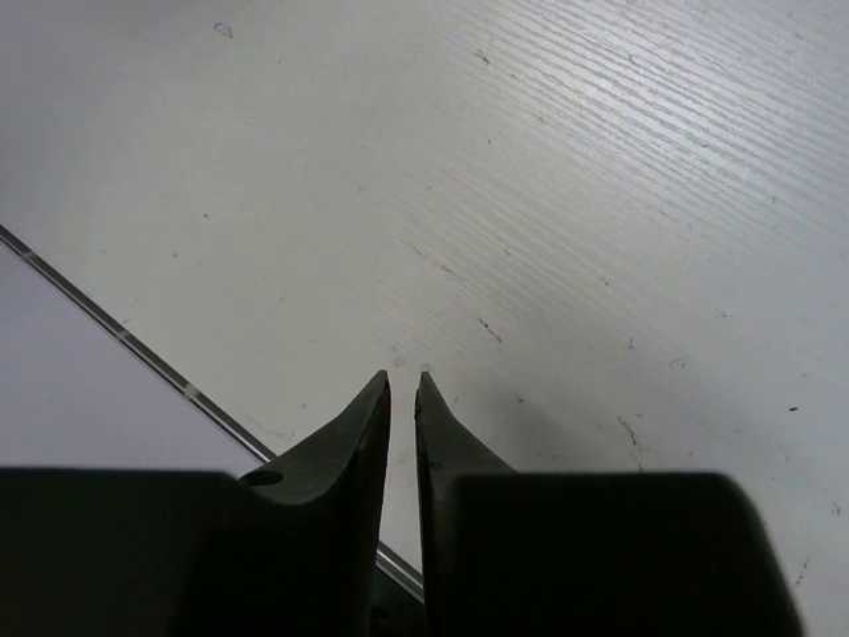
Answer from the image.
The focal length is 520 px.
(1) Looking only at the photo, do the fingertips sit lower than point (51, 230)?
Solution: Yes
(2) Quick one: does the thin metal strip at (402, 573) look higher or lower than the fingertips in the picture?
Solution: Lower
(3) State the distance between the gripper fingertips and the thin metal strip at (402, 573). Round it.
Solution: Approximately 20 centimetres
